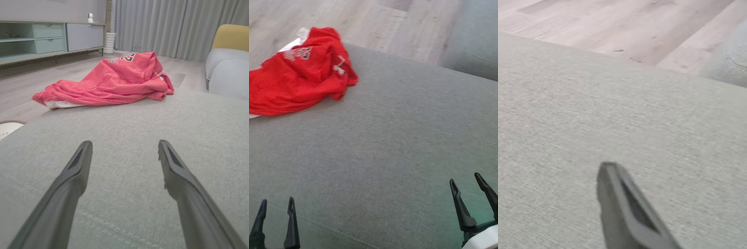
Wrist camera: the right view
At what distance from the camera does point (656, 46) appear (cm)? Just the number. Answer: 155.0
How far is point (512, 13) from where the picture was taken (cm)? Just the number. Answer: 178.6
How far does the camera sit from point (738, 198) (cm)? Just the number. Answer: 25.6
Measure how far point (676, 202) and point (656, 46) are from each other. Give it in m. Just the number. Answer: 1.343
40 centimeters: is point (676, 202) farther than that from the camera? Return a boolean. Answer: False
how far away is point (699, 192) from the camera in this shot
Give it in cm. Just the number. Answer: 25.6
